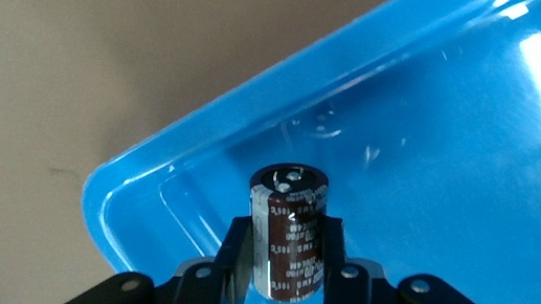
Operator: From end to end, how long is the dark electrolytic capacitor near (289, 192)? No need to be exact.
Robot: About 0.05 m, I think.
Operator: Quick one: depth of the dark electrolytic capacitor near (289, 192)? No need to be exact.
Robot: The camera is 0.14 m from the dark electrolytic capacitor near (289, 192).
